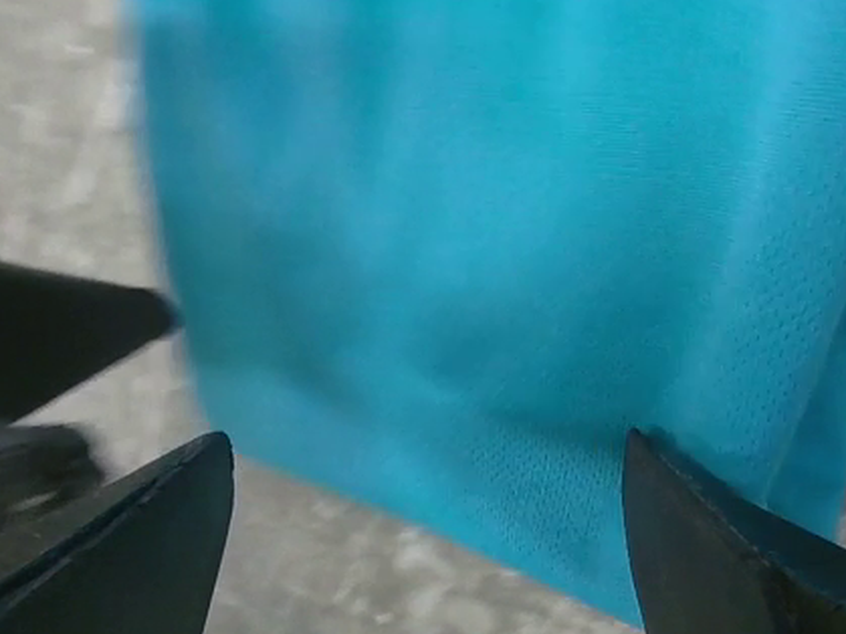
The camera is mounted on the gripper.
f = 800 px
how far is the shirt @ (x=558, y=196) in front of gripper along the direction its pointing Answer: About 44 mm, forward only.
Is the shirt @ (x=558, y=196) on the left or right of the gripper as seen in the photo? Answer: Right for the shirt @ (x=558, y=196).
